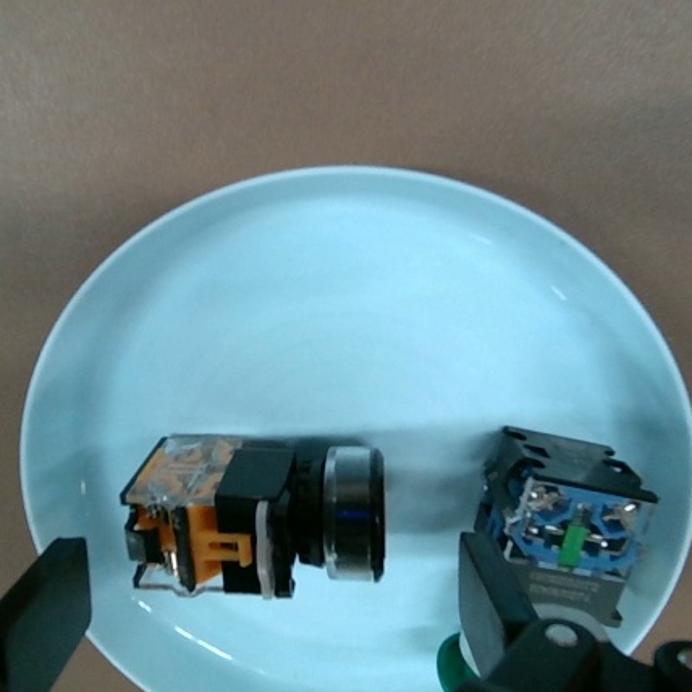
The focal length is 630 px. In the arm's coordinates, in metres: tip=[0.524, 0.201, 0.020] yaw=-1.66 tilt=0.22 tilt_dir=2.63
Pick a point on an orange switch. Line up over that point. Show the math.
Orange switch: pixel (256, 519)
Going straight down, the gripper lands at: (277, 548)
Gap right in the picture ~ -0.004 m
Gap up in the picture ~ 0.014 m
Picture right, in the arm's axes = (cos(yaw), sin(yaw)) = (cos(-1.66), sin(-1.66)) = (-0.089, -0.996)
Picture up, in the arm's axes = (-sin(yaw), cos(yaw)) = (0.996, -0.089)
Move = gap right * picture right + gap up * picture up = -0.004 * (-0.089, -0.996) + 0.014 * (0.996, -0.089) = (0.014, 0.003) m
Target = tip + move = (0.524, 0.201) + (0.014, 0.003) = (0.538, 0.204) m
Distance to move = sqrt(0.014**2 + 0.003**2) = 0.014 m
Already lined up (within 0.02 m)? 0.014 < 0.02, so yes
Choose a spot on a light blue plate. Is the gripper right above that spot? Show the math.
Light blue plate: pixel (345, 288)
Going straight down, the gripper lands at: (277, 548)
Gap right in the picture ~ 0.016 m
Gap up in the picture ~ 0.064 m
Picture right, in the arm's axes = (cos(yaw), sin(yaw)) = (cos(-1.66), sin(-1.66)) = (-0.089, -0.996)
Picture up, in the arm's axes = (-sin(yaw), cos(yaw)) = (0.996, -0.089)
Move = gap right * picture right + gap up * picture up = 0.016 * (-0.089, -0.996) + 0.064 * (0.996, -0.089) = (0.062, -0.022) m
Target = tip + move = (0.524, 0.201) + (0.062, -0.022) = (0.586, 0.179) m
Distance to move = sqrt(0.062**2 + (-0.022)**2) = 0.066 m
Lined up (within 0.02 m)? 0.066 >= 0.02, so no
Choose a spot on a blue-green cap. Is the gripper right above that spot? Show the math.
Blue-green cap: pixel (571, 523)
Going straight down, the gripper lands at: (277, 548)
Gap right in the picture ~ 0.074 m
Gap up in the picture ~ 0.010 m
Picture right, in the arm's axes = (cos(yaw), sin(yaw)) = (cos(-1.66), sin(-1.66)) = (-0.089, -0.996)
Picture up, in the arm's axes = (-sin(yaw), cos(yaw)) = (0.996, -0.089)
Move = gap right * picture right + gap up * picture up = 0.074 * (-0.089, -0.996) + 0.010 * (0.996, -0.089) = (0.003, -0.075) m
Target = tip + move = (0.524, 0.201) + (0.003, -0.075) = (0.527, 0.126) m
Distance to move = sqrt(0.003**2 + (-0.075)**2) = 0.075 m
Lined up (within 0.02 m)? 0.075 >= 0.02, so no
